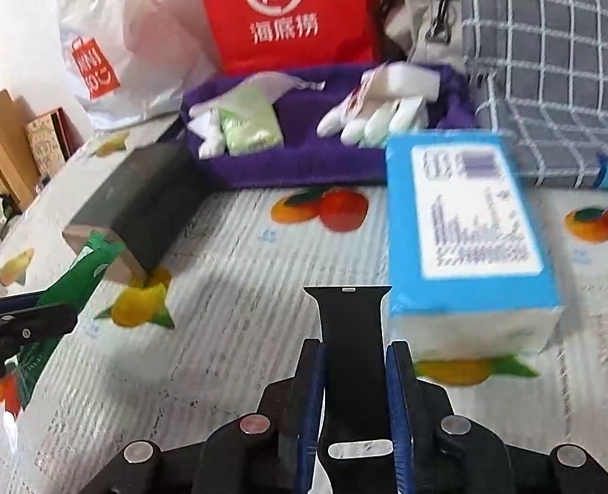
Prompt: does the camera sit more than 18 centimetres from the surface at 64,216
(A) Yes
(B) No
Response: A

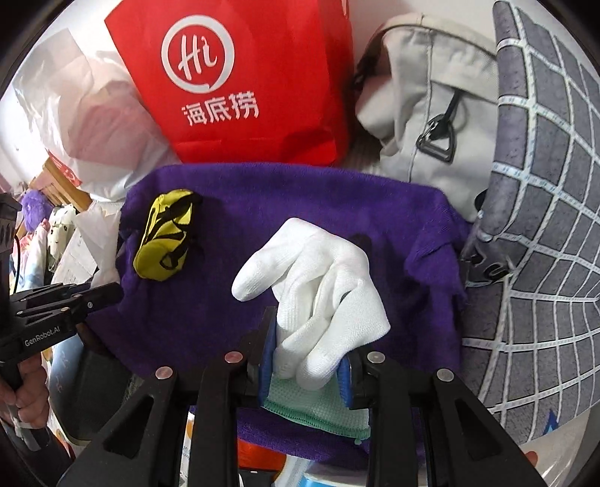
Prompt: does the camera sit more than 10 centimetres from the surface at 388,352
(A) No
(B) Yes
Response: B

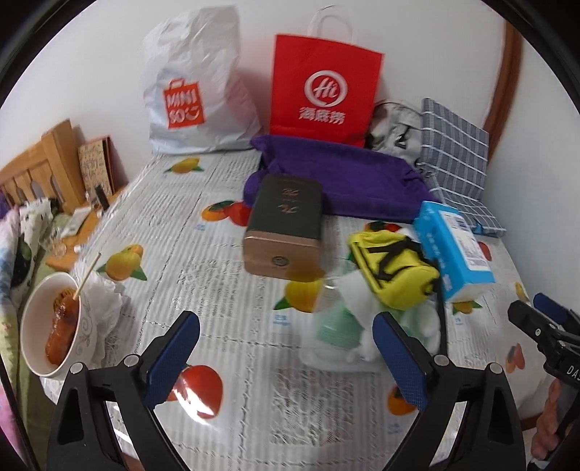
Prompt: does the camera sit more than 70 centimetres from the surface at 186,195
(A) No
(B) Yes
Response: A

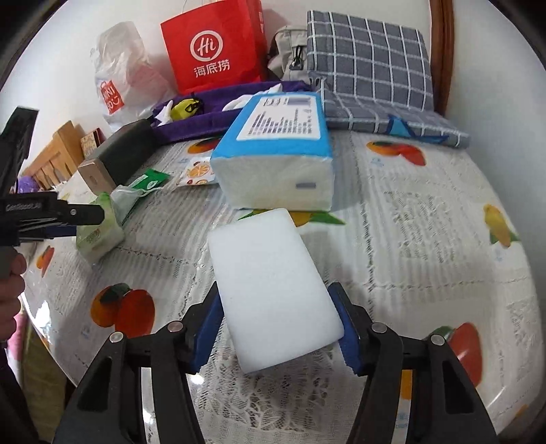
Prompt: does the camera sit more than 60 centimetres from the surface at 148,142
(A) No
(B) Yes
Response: A

